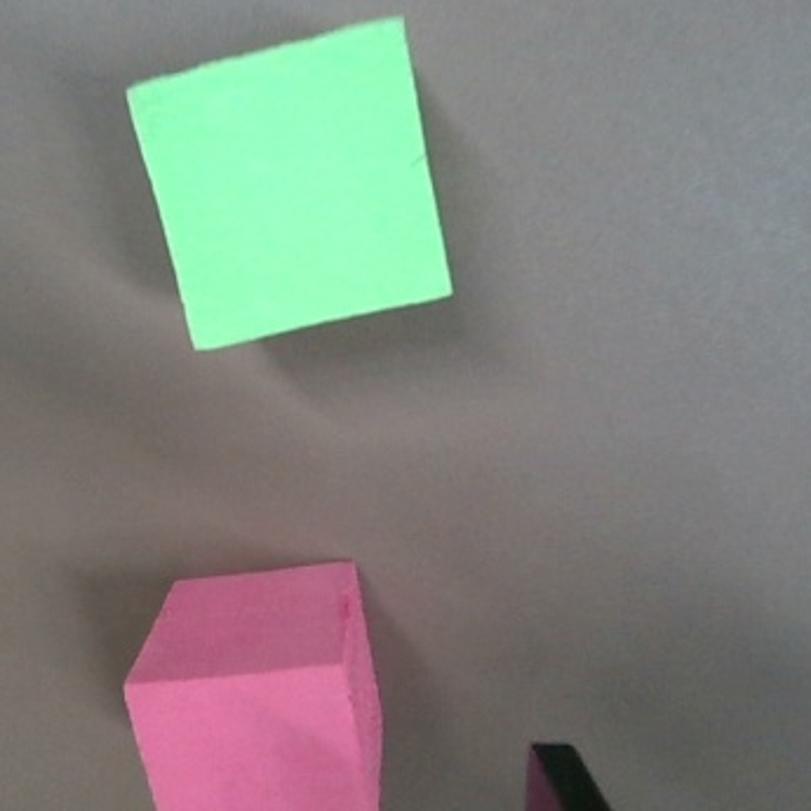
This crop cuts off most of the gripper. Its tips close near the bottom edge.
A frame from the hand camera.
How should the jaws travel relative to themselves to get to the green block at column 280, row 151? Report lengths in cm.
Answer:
right by 0.2; up by 12.1; forward by 3.8
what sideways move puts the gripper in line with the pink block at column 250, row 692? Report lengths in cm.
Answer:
left by 0.7
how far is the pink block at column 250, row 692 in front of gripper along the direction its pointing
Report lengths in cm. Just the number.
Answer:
7.0
